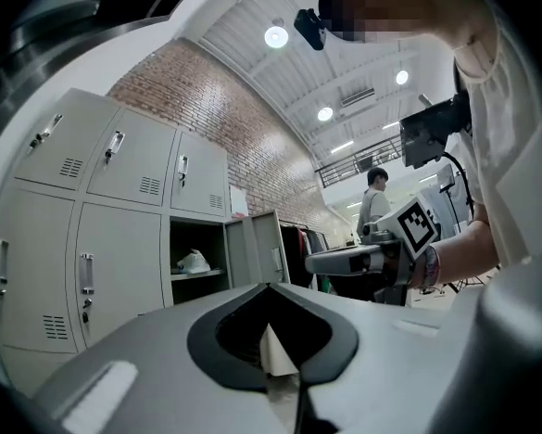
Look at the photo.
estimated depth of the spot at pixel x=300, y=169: 12.2 ft
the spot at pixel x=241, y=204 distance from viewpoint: 4.5 ft
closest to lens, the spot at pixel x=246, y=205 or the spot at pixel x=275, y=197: The spot at pixel x=246, y=205
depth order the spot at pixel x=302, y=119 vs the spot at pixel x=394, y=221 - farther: The spot at pixel x=302, y=119
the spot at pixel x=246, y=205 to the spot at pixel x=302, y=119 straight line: 16.1 ft
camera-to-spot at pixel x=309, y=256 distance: 0.6 ft
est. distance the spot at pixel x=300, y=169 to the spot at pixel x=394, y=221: 12.6 ft
